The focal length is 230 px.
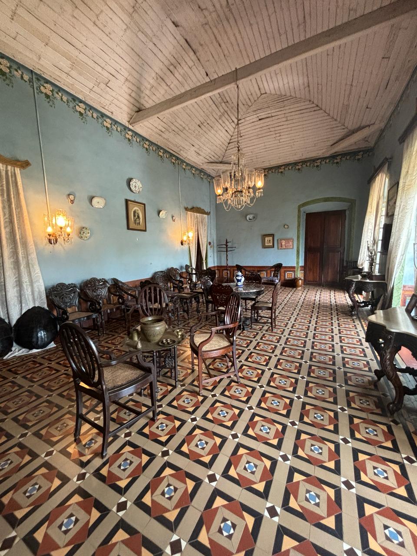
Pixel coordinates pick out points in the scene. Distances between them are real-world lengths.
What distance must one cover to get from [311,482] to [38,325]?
3814 mm

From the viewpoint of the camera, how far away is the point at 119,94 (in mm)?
4262

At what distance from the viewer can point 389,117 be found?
4984mm

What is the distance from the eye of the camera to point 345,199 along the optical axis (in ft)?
24.4

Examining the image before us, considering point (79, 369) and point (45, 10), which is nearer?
point (79, 369)

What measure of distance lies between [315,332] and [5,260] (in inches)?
197

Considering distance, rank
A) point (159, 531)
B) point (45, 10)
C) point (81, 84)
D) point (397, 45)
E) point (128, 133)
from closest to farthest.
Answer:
point (159, 531) < point (45, 10) < point (397, 45) < point (81, 84) < point (128, 133)

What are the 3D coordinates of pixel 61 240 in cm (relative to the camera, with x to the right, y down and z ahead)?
(-261, -67, 410)

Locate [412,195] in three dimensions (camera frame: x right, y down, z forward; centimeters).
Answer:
(294, -120, 333)

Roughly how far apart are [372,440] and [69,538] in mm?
2106

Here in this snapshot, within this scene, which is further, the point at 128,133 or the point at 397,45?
the point at 128,133

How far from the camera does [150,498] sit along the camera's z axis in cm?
142

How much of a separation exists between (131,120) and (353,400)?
615 centimetres

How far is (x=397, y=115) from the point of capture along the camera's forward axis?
174 inches

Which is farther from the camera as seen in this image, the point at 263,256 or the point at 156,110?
the point at 263,256

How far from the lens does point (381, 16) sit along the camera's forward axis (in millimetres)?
2705

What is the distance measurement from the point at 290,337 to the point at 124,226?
420 centimetres

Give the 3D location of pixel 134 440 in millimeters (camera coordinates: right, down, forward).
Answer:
(-601, 1320, 1873)

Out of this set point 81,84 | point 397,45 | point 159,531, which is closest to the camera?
point 159,531

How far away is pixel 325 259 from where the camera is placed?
8219mm

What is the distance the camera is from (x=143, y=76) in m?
3.95

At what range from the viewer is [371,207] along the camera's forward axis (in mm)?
6078

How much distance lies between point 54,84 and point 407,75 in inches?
225
